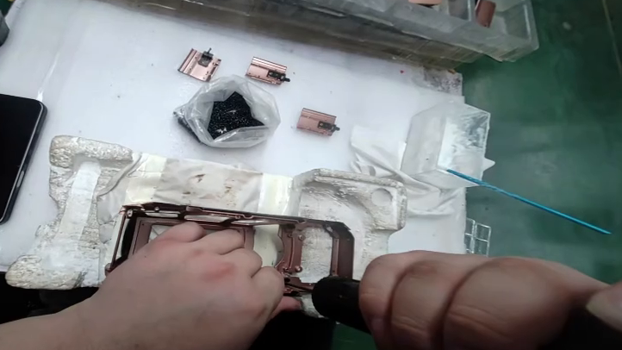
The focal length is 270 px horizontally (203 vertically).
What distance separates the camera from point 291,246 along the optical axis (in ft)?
0.82

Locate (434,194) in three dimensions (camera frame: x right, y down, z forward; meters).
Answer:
(0.138, 0.032, 0.392)

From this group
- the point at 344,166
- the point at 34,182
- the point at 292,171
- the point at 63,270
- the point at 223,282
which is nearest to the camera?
the point at 223,282

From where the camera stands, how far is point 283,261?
0.24 m

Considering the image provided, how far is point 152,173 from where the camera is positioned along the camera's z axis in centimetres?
22.6

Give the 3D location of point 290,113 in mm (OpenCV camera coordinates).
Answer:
(-26, -98, 343)

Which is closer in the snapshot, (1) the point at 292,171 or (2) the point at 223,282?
(2) the point at 223,282

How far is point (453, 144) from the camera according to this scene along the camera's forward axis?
0.43 metres

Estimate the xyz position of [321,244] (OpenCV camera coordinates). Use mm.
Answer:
(9, 87, 269)

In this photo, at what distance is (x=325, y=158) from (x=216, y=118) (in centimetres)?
14.1

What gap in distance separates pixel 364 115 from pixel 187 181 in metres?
0.26

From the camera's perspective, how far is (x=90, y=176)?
198 millimetres

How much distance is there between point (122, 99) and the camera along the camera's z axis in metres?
0.25

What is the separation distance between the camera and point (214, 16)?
343 millimetres

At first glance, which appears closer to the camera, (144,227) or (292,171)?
(144,227)

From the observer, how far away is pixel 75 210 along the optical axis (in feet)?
0.61

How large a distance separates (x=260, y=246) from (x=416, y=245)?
0.19m

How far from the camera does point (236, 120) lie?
29.7 cm

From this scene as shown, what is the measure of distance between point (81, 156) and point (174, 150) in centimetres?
9.3

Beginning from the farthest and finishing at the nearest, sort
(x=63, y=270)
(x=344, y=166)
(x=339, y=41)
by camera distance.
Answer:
1. (x=339, y=41)
2. (x=344, y=166)
3. (x=63, y=270)

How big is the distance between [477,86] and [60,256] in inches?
91.15

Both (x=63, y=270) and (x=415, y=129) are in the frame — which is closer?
(x=63, y=270)

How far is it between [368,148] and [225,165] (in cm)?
18.4
